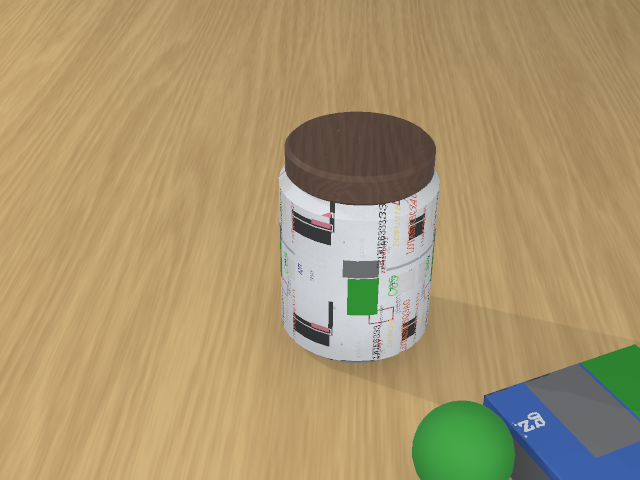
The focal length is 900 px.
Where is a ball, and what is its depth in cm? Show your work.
Pixel: (463, 444)
Edge pixels: (413, 440), (512, 440)
Apparent span = 512 − 413 = 99 px
Real span ≈ 4.0 cm
Distance from the camera = focal length × real span ÷ apparent span = 900 × 4.0 ÷ 99 = 36.4 cm
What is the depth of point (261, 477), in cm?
39.5
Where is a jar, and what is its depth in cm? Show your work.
Pixel: (357, 235)
Edge pixels: (359, 112), (359, 362)
Apparent span = 362 − 112 = 250 px
Real span ≈ 12.5 cm
Distance from the camera = focal length × real span ÷ apparent span = 900 × 12.5 ÷ 250 = 45.0 cm
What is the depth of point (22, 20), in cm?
88.7
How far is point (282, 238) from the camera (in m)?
0.44
